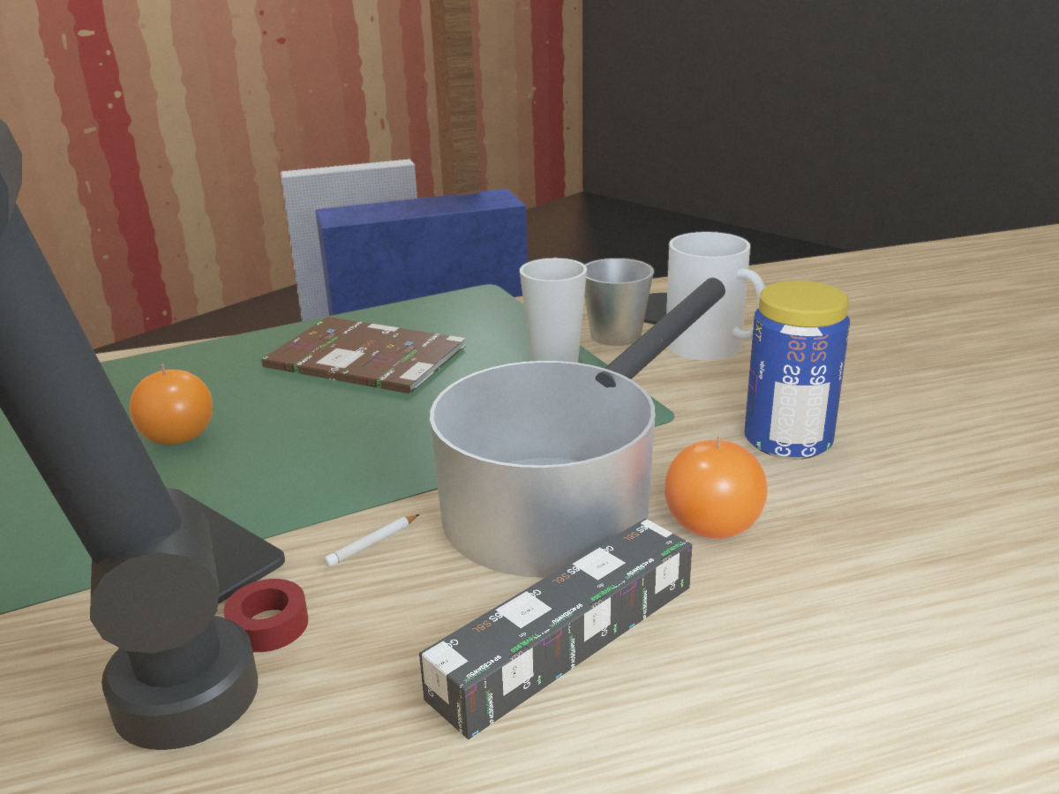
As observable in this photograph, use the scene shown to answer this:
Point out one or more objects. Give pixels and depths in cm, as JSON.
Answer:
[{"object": "mug", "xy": [726, 314], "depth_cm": 99.8}, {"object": "box", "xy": [552, 626], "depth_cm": 59.3}]

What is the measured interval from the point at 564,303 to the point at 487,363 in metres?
0.129

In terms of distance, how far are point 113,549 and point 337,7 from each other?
11.889 ft

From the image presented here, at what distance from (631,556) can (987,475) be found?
35.1 cm

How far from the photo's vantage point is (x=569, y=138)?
4912 millimetres

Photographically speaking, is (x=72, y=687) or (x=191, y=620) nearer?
(x=191, y=620)

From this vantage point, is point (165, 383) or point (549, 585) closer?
point (549, 585)

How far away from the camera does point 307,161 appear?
384.0cm

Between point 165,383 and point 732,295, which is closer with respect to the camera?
point 165,383

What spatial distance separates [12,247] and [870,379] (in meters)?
0.786

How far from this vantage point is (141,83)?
327.6 centimetres

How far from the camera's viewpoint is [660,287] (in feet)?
3.979

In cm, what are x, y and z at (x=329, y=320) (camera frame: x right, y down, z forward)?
(-23.2, -8.9, 111.6)

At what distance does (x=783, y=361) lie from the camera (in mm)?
793

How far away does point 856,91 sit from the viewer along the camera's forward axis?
3.890 m

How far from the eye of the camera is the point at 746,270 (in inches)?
38.37

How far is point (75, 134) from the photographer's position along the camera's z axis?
10.403 ft

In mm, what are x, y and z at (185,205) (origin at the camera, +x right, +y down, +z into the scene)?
(-1260, -704, 3523)
